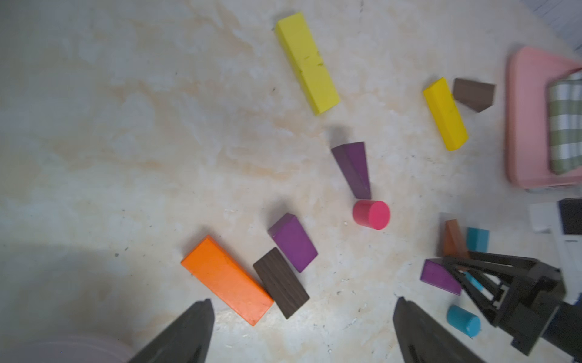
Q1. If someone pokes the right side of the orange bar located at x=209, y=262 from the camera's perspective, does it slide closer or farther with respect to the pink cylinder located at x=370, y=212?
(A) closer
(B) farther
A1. (B) farther

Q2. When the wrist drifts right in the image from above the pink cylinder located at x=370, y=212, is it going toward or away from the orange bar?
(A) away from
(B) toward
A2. (A) away from

